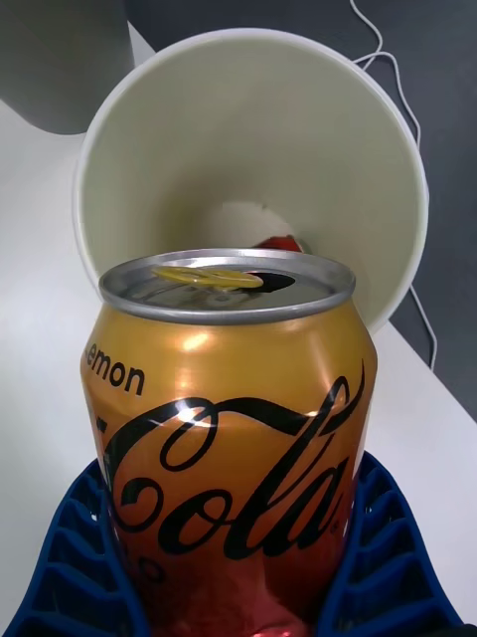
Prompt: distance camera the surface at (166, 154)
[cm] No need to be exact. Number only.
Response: 30

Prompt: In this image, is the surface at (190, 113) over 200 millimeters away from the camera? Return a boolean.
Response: True

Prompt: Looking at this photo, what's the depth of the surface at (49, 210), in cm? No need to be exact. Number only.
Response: 45

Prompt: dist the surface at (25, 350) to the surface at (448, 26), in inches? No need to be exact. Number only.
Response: 57

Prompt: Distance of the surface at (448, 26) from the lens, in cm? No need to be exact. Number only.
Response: 115

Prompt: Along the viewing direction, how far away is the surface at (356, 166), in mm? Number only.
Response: 271

